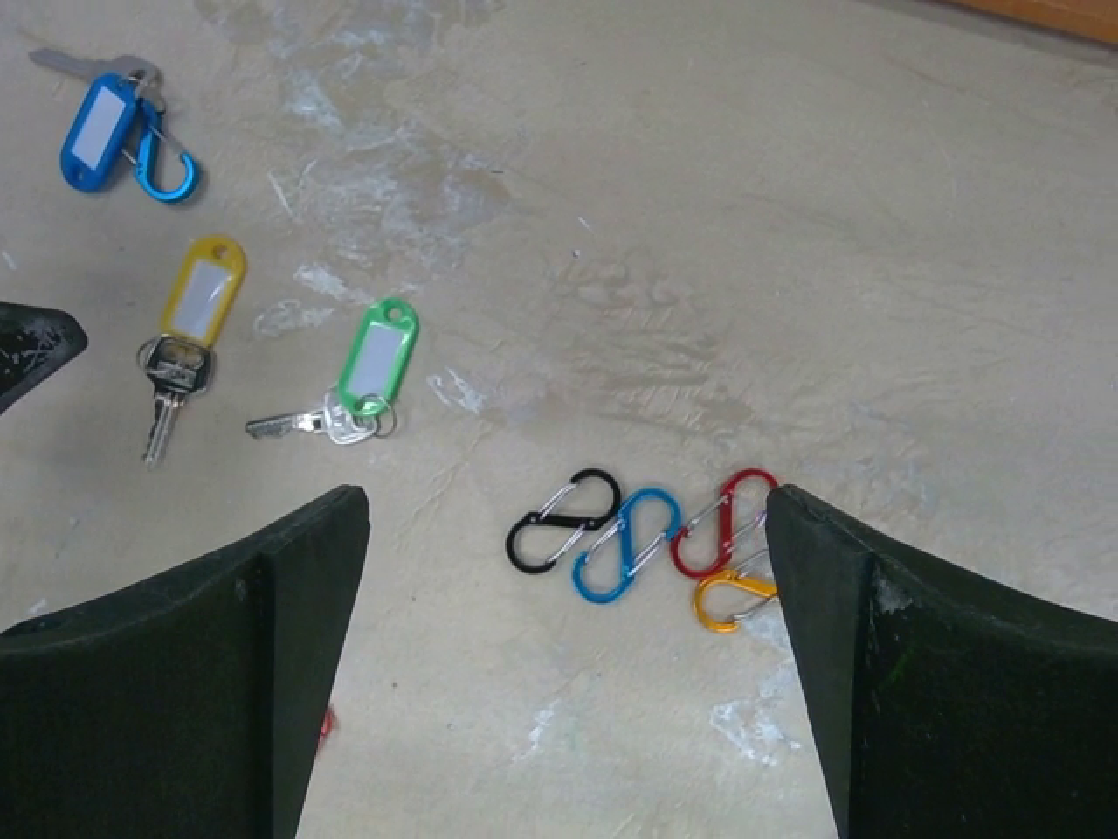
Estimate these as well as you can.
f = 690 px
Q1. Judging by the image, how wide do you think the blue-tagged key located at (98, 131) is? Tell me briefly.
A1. Width-wise, the blue-tagged key located at (98, 131) comes in at 0.023 metres.

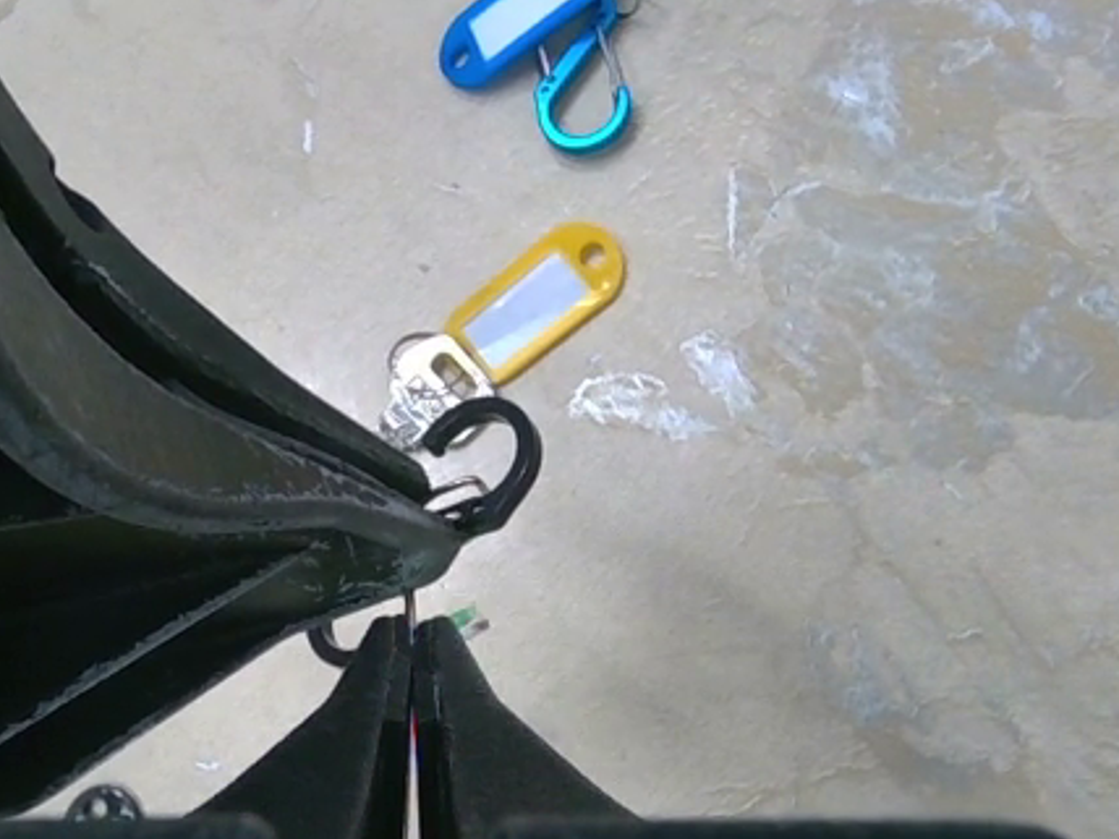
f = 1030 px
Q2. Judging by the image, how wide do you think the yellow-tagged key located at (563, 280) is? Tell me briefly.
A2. Width-wise, the yellow-tagged key located at (563, 280) comes in at 0.022 metres.

